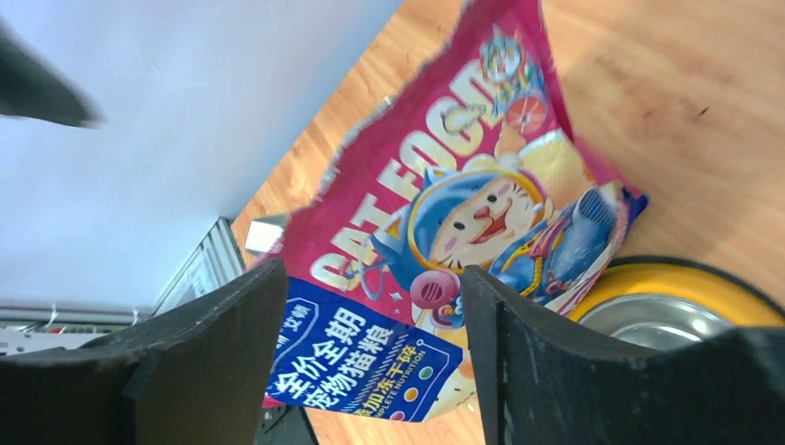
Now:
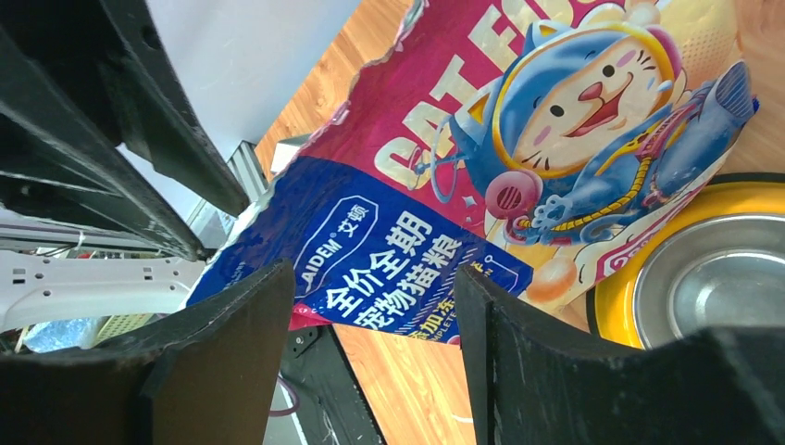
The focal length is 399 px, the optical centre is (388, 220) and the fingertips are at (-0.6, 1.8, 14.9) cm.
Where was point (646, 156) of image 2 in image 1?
[538, 256]
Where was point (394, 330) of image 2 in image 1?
[340, 409]
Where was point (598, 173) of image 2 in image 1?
[503, 270]
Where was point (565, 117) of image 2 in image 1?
[466, 230]
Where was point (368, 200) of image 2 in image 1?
[309, 301]
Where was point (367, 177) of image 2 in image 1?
[306, 283]
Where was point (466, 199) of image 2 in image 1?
[393, 295]
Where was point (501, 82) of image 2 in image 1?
[409, 208]
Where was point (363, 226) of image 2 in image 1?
[305, 322]
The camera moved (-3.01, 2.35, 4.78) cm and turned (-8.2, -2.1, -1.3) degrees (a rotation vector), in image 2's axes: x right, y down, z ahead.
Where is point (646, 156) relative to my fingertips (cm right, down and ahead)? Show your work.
Same point in image 1: (538, 256)
Lens distortion: small
Corrected for the turn = (538, 256) rotated by (8.2, 2.1, 1.3) degrees = (554, 202)
Shift in x = 554 - 646 = -92 px
Pixels from centre = 554 - 388 = 166 px
Depth = (focal length * move right - pixels from centre * move ahead) / shift = (399 * (-3.01) - 166 * 4.78) / (-92) = (-1200.99 - 793.48) / (-92) = -1994.47 / (-92) = 21.7 cm
Right of the camera = (x - centre x) * depth / focal length = (646 - 388) * 21.7 / 399 = 14.0 cm
Down from the camera = (y - centre y) * depth / focal length = (156 - 220) * 21.7 / 399 = -3.5 cm
From the fingertips = (right, down, depth) - fingertips = (14.0, -3.5, 21.7) - (-0.6, 1.8, 14.9) = (14.6, -5.3, 6.8) cm
Would the fingertips close on that exact spot? no
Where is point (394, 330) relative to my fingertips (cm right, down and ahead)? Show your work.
Same point in image 1: (340, 409)
Lens distortion: small
Corrected for the turn = (340, 409) rotated by (8.2, 2.1, 1.3) degrees = (354, 342)
Shift in x = 354 - 394 = -40 px
Pixels from centre = 354 - 388 = -34 px
Depth = (focal length * move right - pixels from centre * move ahead) / shift = (399 * (-3.01) - (-34) * 4.78) / (-40) = (-1200.99 - (-162.52)) / (-40) = -1038.47 / (-40) = 26.0 cm
Right of the camera = (x - centre x) * depth / focal length = (394 - 388) * 26.0 / 399 = 0.4 cm
Down from the camera = (y - centre y) * depth / focal length = (330 - 220) * 26.0 / 399 = 7.2 cm
From the fingertips = (right, down, depth) - fingertips = (0.4, 7.2, 26.0) - (-0.6, 1.8, 14.9) = (1.0, 5.4, 11.1) cm
Would the fingertips close on that exact spot? no
